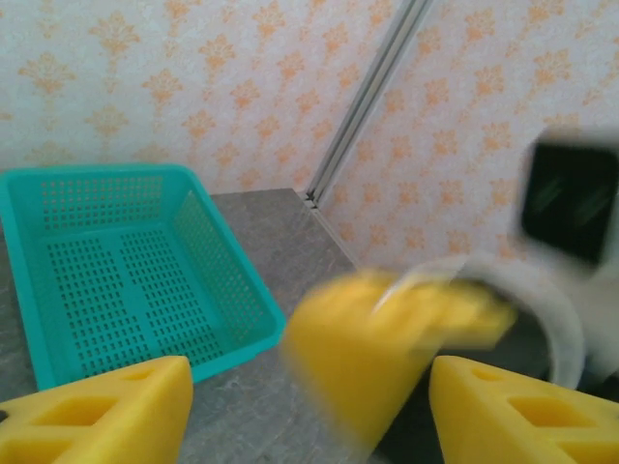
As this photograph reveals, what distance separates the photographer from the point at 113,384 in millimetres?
75

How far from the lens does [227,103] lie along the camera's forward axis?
64.0 cm

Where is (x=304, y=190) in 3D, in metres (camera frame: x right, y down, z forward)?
(-0.002, -0.104, 0.946)

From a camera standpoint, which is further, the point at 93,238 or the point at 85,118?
the point at 93,238

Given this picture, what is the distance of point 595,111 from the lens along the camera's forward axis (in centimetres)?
52.8

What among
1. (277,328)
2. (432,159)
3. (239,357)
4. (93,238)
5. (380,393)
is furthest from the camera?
(432,159)

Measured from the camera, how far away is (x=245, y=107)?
2.192ft

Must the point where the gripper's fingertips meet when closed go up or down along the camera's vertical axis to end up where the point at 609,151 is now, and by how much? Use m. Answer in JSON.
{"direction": "up", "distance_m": 0.059}

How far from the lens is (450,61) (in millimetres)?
670

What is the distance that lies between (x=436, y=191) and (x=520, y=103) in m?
0.20

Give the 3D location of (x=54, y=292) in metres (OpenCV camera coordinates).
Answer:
(-0.328, 0.078, 0.494)

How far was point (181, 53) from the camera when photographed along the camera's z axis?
536mm

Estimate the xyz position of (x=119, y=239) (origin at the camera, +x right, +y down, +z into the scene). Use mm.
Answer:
(-292, 10, 597)

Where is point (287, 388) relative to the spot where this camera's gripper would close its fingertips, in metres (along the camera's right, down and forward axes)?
(-0.025, 0.185, 0.443)

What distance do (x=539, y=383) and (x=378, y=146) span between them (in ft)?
2.55

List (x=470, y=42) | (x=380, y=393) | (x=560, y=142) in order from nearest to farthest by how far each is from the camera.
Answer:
(x=380, y=393)
(x=560, y=142)
(x=470, y=42)

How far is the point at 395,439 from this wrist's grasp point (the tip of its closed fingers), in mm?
28

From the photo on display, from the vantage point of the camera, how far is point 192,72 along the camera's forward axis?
22.28 inches

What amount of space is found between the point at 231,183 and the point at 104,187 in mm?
269

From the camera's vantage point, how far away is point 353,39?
0.69 m

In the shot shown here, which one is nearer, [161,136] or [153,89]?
[153,89]

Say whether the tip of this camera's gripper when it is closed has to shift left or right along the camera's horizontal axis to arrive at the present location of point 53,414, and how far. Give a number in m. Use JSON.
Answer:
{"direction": "left", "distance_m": 0.046}

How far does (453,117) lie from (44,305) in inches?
26.92

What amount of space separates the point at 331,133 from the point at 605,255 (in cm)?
77.1

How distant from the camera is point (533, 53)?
0.57 m

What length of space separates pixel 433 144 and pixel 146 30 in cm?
51.3

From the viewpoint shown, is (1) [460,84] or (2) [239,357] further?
(1) [460,84]
